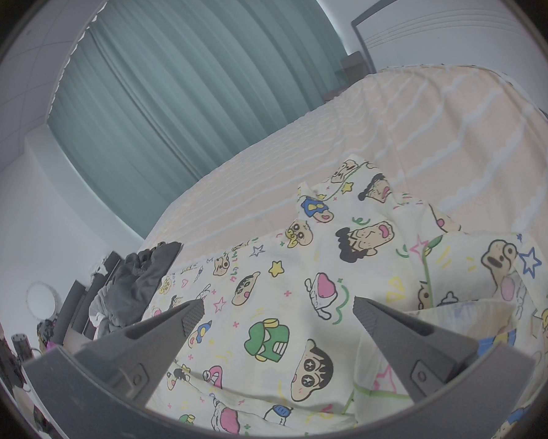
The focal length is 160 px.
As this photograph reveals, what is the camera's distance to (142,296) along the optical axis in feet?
1.07

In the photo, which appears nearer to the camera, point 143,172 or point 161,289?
point 161,289

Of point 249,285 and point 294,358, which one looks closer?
point 294,358

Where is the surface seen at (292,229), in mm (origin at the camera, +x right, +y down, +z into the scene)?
(26, 14, 223)

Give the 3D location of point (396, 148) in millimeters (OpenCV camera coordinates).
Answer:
(222, -130, 230)

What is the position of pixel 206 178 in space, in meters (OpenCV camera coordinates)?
(-0.514, -0.312, 1.128)

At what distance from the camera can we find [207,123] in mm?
1242

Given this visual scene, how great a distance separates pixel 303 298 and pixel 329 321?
3.6 cm

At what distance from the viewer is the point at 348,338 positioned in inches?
3.90

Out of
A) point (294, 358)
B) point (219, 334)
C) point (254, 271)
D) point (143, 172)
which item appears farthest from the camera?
point (143, 172)

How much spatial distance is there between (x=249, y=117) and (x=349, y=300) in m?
1.49

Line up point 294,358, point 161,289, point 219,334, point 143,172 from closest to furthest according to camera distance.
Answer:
point 294,358 → point 219,334 → point 161,289 → point 143,172

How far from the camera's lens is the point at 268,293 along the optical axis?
18.0 centimetres

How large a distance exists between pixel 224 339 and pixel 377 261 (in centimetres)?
19.0

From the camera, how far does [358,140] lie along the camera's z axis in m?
0.31

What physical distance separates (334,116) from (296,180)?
0.42 meters

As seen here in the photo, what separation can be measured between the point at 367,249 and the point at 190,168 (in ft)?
5.73

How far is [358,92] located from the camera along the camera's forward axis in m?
0.44

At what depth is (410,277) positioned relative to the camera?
3.88 inches

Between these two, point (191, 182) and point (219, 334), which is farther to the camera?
point (191, 182)

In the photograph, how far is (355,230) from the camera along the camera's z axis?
0.17 m

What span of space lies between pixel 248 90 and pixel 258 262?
1425mm

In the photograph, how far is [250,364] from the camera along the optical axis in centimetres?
12.5
